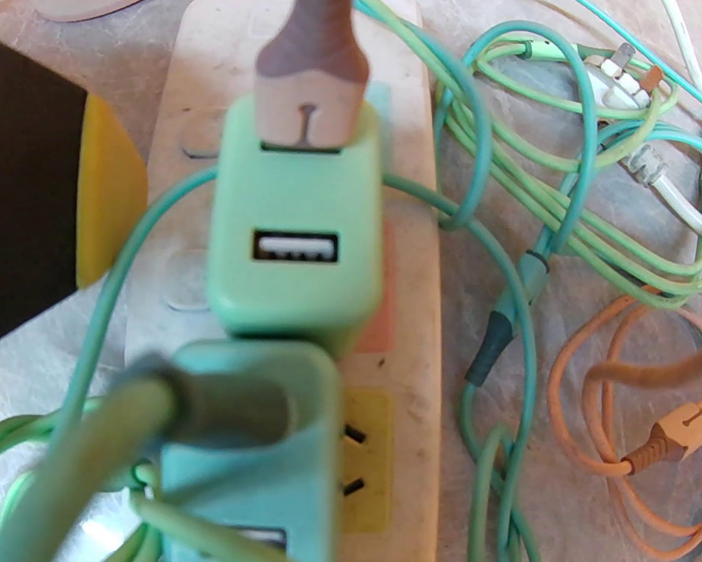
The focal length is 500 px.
**Question:** What is the true 3D distance from the plug at (294, 291) to the socket strip at (417, 372) (centimeters)? Leave out the unit.
**Answer:** 5.5

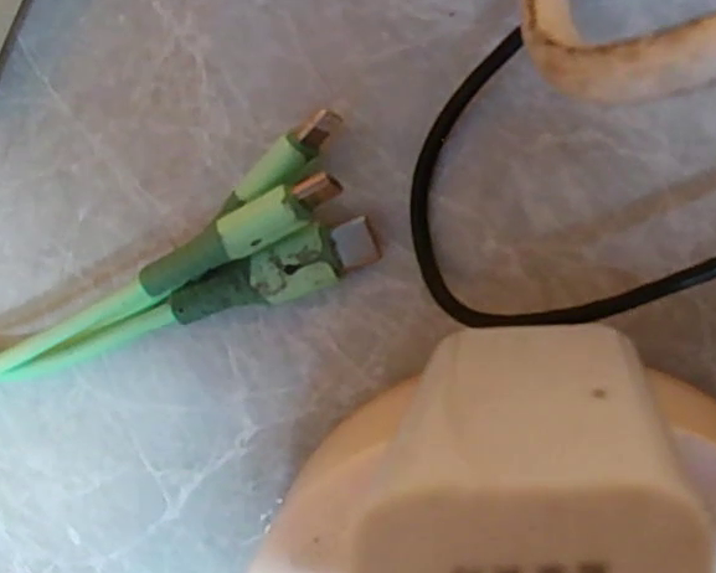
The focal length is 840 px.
**Question:** What is the true 3D distance from the white plug at (531, 512) to the spot at (47, 506) (centimeters)? Leave out the unit.
**Answer:** 14.1

